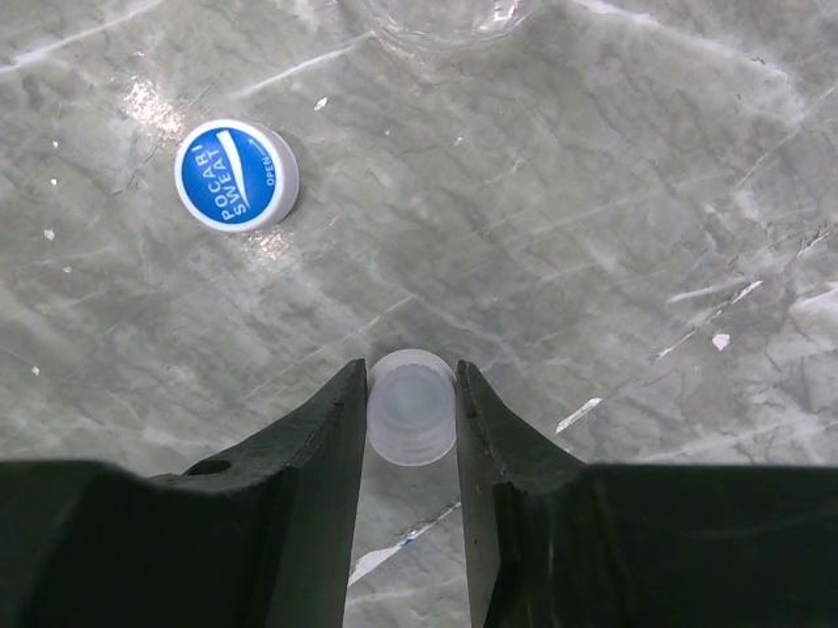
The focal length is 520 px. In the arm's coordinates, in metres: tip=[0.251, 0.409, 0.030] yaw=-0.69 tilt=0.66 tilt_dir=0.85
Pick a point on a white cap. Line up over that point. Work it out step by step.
White cap: at (237, 170)
Spot straight below the gripper: (410, 374)
Gap right in the image ≈ -0.044 m
Gap up in the image ≈ 0.057 m
Image right, in the arm's axes = (cos(yaw), sin(yaw)) = (cos(-0.69), sin(-0.69)) = (0.771, -0.637)
Image up, in the arm's axes = (-sin(yaw), cos(yaw)) = (0.637, 0.771)
Move = gap right * image right + gap up * image up = -0.044 * (0.771, -0.637) + 0.057 * (0.637, 0.771) = (0.002, 0.072) m
New position = tip + move = (0.251, 0.409) + (0.002, 0.072) = (0.253, 0.481) m
Length of the move = sqrt(0.002^2 + 0.072^2) = 0.072 m
Lined up to begin with (within 0.02 m)? 0.072 >= 0.02, so no
